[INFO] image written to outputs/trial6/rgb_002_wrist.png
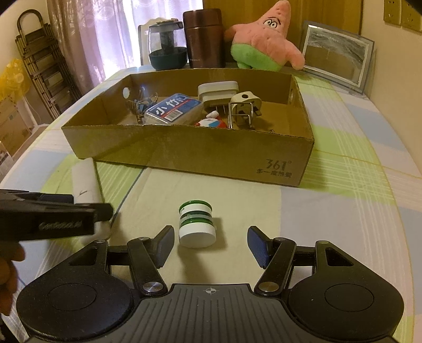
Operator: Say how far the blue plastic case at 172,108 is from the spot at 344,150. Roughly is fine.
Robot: 0.27m
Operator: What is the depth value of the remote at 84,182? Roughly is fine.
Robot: 0.22m
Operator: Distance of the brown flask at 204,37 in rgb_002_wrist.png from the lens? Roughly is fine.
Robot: 0.43m
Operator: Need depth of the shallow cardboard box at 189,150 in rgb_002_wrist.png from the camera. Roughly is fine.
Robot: 0.21m
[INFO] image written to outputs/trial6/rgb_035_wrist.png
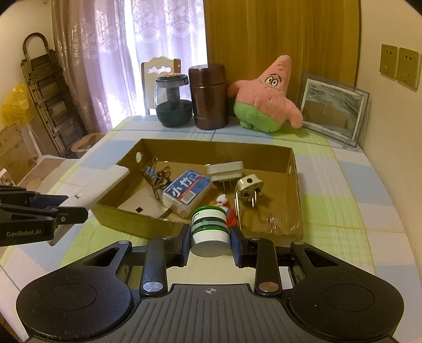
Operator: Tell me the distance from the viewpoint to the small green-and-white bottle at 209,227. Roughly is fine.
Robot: 0.13m
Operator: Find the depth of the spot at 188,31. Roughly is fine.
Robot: 1.17m
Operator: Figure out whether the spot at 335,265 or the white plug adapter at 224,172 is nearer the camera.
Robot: the spot at 335,265
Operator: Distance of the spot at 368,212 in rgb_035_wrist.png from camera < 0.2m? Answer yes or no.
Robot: no
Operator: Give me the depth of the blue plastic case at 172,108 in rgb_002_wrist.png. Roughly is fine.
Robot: 0.27m
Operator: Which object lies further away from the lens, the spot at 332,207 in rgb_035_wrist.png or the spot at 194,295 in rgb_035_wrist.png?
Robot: the spot at 332,207 in rgb_035_wrist.png
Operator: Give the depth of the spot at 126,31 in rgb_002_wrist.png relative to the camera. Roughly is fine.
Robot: 1.16m
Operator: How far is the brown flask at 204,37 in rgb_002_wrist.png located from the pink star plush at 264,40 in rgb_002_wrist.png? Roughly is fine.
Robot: 0.16m
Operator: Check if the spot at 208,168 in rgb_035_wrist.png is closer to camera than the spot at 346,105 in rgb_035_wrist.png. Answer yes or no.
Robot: yes
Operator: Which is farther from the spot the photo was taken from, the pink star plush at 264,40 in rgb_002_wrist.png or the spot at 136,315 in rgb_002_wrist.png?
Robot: the pink star plush at 264,40 in rgb_002_wrist.png
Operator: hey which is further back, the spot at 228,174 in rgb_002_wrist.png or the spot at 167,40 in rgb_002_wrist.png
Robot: the spot at 167,40 in rgb_002_wrist.png
